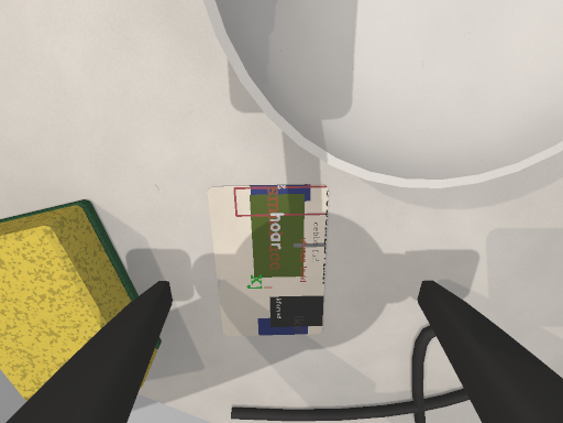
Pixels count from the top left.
What's the range from the camera to the sponge @ (56,290)?
A) 126 mm
B) 210 mm
C) 75 mm
D) 349 mm
A) 126 mm
Give me the depth of the card @ (269,257).
A) 155 mm
B) 77 mm
C) 312 mm
A) 155 mm
Give the depth of the surface at (172,18) relative to the camera.
A) 69 mm
B) 116 mm
C) 195 mm
B) 116 mm
Does the gap between the lens and the surface at (117,69) exceed 300 mm?
A) Yes
B) No
B) No
Tell me if the surface at (103,191) is nearer to the camera than 200 mm.
A) Yes
B) No
A) Yes
Tell me the distance from the camera to the surface at (410,126).
A) 58 mm
B) 119 mm
B) 119 mm
In terms of distance from the camera, by what margin does the surface at (173,386) exceed the surface at (233,123)?
A) 110 mm
B) 204 mm
C) 380 mm
D) 59 mm
D) 59 mm
